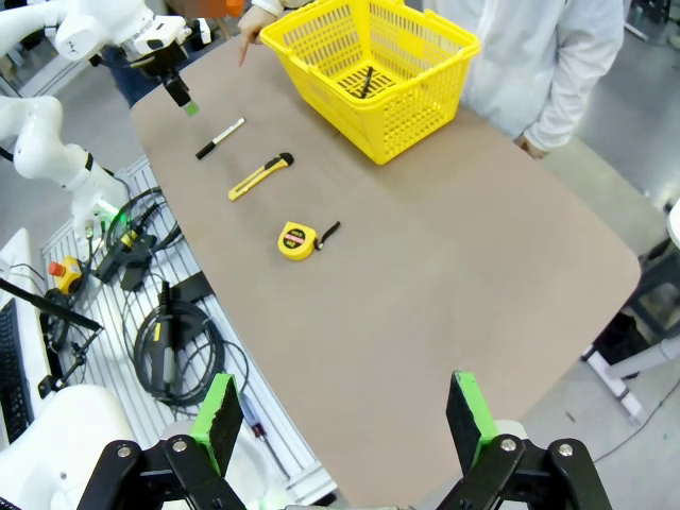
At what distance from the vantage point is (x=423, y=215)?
62.2 centimetres

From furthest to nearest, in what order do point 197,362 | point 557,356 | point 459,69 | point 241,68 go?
point 241,68 > point 197,362 > point 459,69 > point 557,356

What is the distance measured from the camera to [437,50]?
0.614 m

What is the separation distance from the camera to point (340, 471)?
481 mm

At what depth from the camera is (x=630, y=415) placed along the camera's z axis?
1100 millimetres

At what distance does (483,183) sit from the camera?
625 millimetres

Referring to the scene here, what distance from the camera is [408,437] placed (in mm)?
484

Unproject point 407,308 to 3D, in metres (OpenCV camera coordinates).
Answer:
(0.100, 0.067, 0.562)

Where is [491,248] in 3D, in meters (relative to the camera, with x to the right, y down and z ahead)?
(0.238, -0.024, 0.574)

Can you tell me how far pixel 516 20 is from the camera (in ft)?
1.800

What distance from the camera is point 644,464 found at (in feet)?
3.323

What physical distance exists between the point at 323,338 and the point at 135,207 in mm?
717

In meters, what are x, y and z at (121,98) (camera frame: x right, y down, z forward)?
(-1.858, -1.403, 2.709)

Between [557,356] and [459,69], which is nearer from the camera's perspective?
[557,356]

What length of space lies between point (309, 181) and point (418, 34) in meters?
0.353

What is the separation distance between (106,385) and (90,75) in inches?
154.55

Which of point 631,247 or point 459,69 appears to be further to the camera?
point 631,247

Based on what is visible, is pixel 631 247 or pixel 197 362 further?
pixel 631 247

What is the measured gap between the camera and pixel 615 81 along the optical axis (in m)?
1.811

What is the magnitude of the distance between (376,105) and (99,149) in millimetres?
2788

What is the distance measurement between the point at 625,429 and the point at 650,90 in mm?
2103

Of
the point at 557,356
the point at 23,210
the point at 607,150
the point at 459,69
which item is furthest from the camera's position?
the point at 23,210

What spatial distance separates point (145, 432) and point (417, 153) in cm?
79.3
